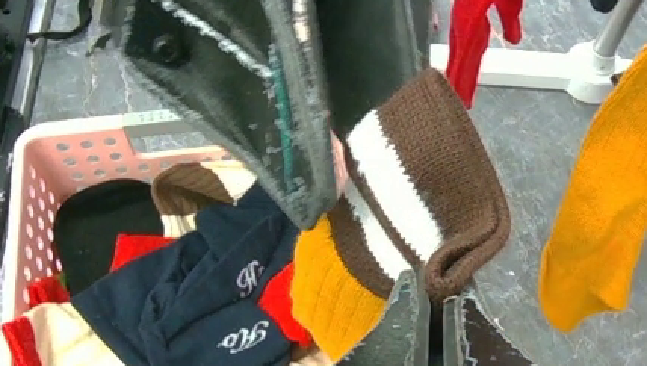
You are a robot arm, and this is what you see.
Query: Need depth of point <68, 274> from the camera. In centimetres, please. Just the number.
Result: 46.3
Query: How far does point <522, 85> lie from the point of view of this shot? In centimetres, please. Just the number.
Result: 61.2
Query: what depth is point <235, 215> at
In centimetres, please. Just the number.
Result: 49.1
